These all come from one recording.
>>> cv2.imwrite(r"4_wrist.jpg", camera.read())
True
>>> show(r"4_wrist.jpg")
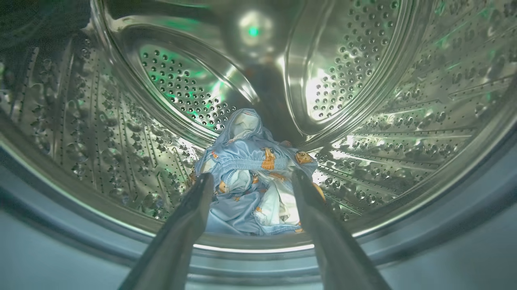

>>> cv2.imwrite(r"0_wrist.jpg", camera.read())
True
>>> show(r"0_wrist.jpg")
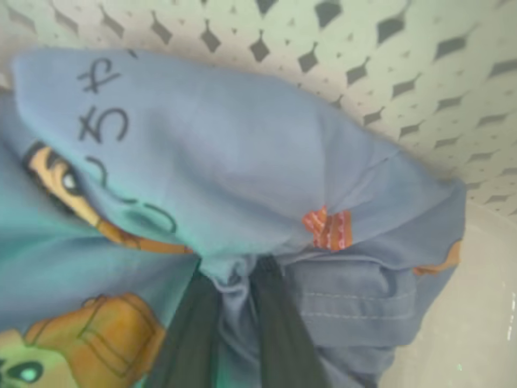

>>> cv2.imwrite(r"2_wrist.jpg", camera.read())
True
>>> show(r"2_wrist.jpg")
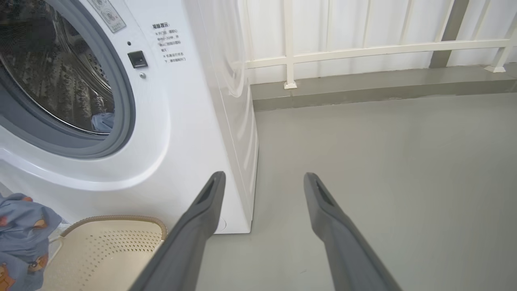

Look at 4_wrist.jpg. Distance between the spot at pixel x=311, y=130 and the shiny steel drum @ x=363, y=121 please 9.9 centimeters
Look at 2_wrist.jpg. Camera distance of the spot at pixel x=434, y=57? 100.6 centimeters
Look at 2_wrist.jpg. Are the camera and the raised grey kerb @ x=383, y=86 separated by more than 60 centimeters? yes
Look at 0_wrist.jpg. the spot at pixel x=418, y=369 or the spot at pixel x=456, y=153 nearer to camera the spot at pixel x=456, y=153
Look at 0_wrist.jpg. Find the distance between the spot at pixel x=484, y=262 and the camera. 10.0 centimeters
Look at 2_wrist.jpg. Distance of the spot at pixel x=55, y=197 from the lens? 45.8 centimeters
